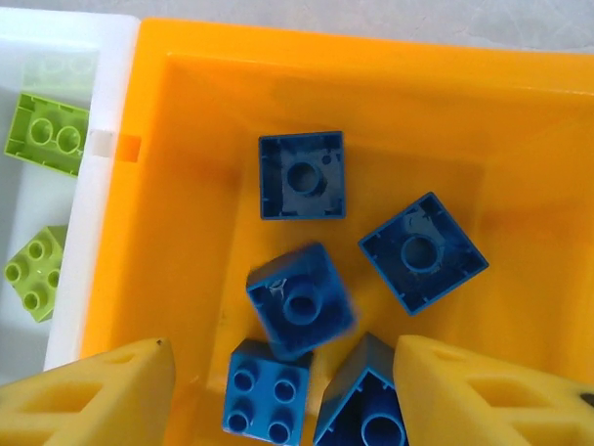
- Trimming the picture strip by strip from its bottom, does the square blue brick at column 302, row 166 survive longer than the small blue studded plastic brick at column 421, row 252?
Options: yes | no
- yes
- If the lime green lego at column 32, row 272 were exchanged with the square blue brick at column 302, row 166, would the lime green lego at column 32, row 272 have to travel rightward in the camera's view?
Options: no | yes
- yes
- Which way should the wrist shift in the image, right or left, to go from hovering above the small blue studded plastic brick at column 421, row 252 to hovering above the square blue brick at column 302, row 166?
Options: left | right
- left
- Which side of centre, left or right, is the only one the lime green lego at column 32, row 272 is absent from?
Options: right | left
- right
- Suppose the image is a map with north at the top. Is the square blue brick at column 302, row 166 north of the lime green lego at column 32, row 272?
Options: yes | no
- yes
